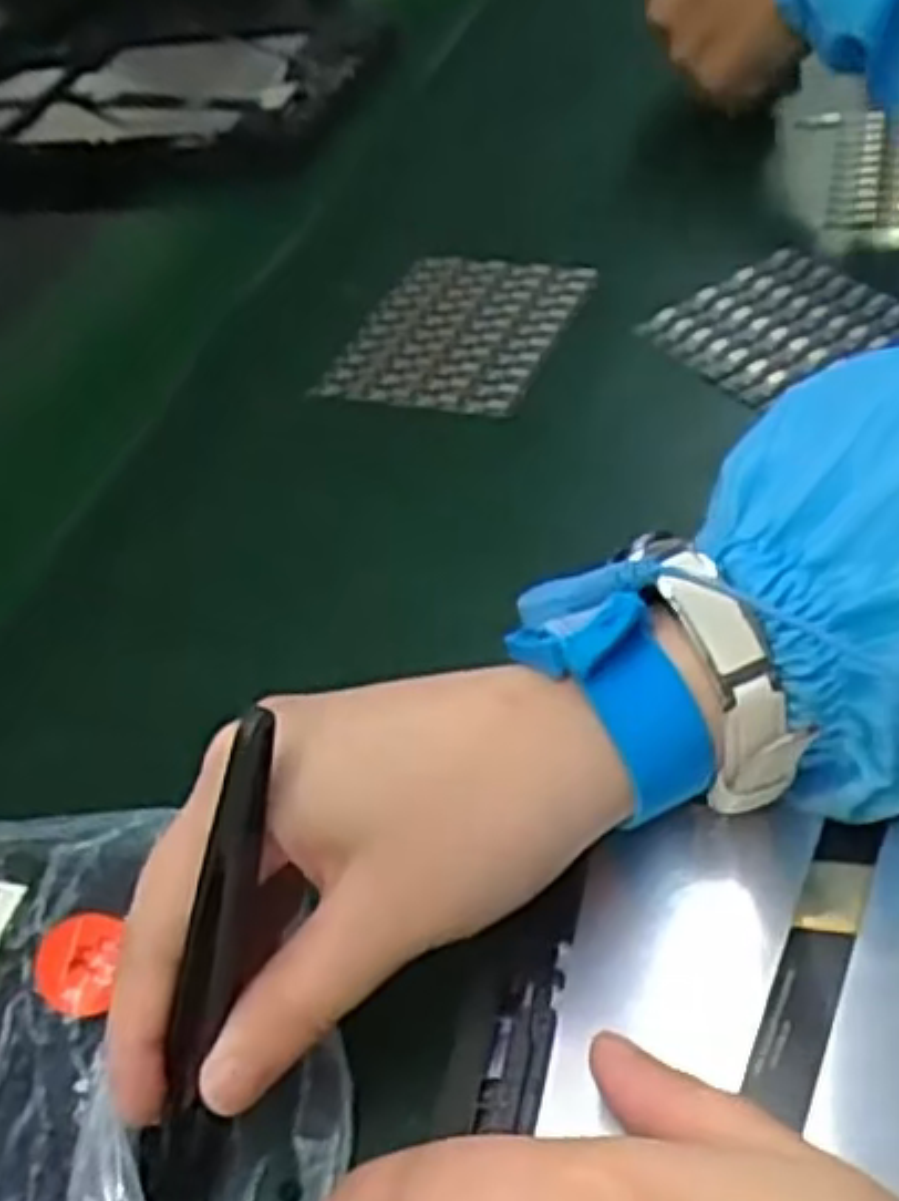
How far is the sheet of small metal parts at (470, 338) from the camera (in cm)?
49.5
